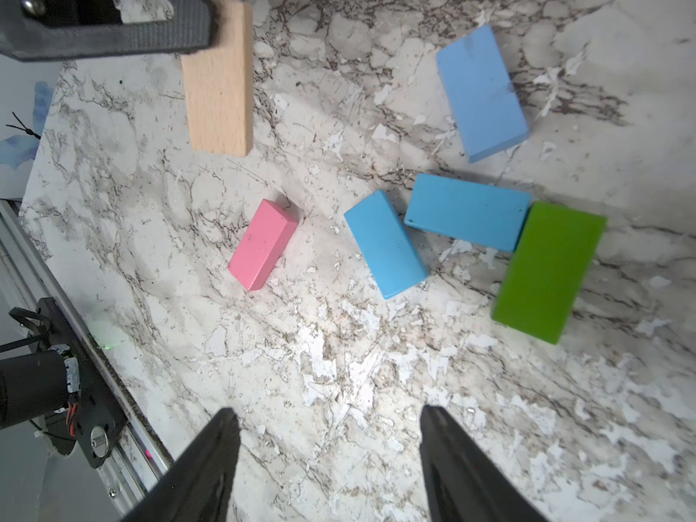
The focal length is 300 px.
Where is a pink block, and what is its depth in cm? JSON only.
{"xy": [264, 245], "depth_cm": 22.2}
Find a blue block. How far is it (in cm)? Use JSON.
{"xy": [385, 245], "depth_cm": 18.3}
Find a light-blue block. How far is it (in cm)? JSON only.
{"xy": [480, 93], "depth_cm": 16.1}
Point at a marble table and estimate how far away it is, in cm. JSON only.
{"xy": [356, 361], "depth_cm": 20.4}
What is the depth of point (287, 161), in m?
0.232
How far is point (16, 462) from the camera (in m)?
0.412
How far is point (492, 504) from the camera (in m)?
0.061
